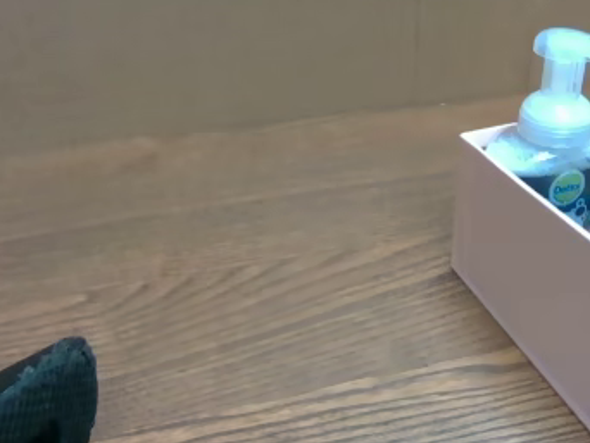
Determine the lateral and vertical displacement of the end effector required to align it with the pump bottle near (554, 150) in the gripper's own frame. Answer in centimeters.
Go 10.1 centimeters right and 5.8 centimeters down.
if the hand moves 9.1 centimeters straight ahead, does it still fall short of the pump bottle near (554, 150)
Yes.
